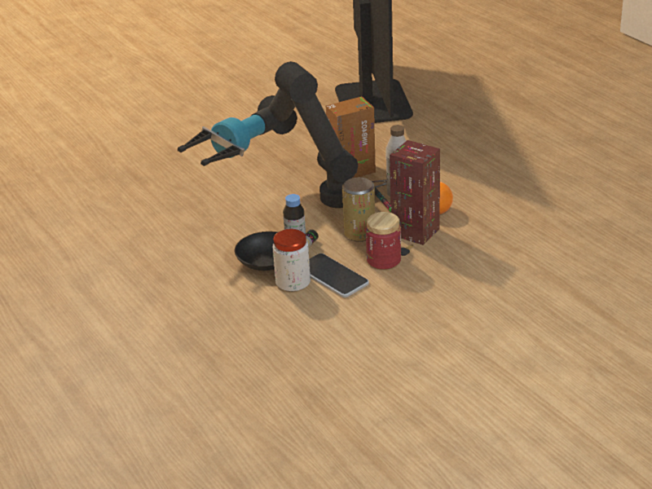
(1) i need the depth for pixel (638, 365)
[m] Answer in a sentence.
Solution: The camera is 2.13m from pixel (638, 365).
(2) i need the depth for pixel (164, 134)
[m] Answer in a sentence.
Solution: The camera is 2.94m from pixel (164, 134).
(3) i need the depth for the jar at (383, 240)
[m] Answer in a sentence.
Solution: The camera is 2.37m from the jar at (383, 240).
(4) i need the depth for the can at (357, 207)
[m] Answer in a sentence.
Solution: The camera is 2.45m from the can at (357, 207).
(5) i need the depth for the bottle at (293, 213)
[m] Answer in a sentence.
Solution: The camera is 2.46m from the bottle at (293, 213).
